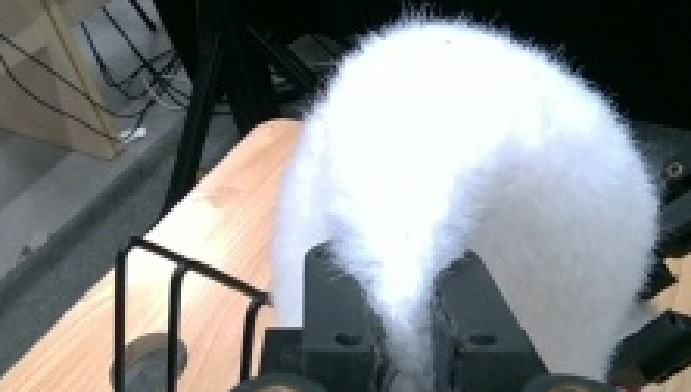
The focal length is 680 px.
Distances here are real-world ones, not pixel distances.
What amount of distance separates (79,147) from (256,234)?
1.349 meters

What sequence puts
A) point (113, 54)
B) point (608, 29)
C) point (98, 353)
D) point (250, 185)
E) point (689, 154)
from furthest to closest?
point (113, 54) > point (608, 29) > point (250, 185) > point (98, 353) > point (689, 154)

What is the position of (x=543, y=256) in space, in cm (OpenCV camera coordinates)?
(3.9, 1.2, 13.4)

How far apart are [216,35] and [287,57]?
0.150 m

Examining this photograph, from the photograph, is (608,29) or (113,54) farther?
(113,54)

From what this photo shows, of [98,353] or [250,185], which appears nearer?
[98,353]

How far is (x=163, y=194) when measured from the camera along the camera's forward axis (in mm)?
1509

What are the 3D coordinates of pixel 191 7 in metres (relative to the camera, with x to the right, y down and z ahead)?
(-0.308, -0.371, 1.366)

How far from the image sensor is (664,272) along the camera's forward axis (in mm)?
238

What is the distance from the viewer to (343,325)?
0.082 m

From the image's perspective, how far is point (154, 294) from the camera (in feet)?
1.481

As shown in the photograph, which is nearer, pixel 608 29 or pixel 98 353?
pixel 98 353

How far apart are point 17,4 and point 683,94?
1302mm

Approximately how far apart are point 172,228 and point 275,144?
115 mm

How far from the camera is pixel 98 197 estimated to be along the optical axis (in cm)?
153.4

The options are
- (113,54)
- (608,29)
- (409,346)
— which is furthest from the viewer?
(113,54)

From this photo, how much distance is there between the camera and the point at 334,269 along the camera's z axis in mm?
99

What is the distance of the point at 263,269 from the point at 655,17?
1004 millimetres

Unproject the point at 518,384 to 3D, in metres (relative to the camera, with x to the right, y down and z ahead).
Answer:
(0.020, 0.022, 0.077)

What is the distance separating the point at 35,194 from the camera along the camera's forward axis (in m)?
1.574

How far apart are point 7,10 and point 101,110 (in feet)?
0.992

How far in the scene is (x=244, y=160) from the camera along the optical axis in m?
0.552

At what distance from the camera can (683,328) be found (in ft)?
0.716
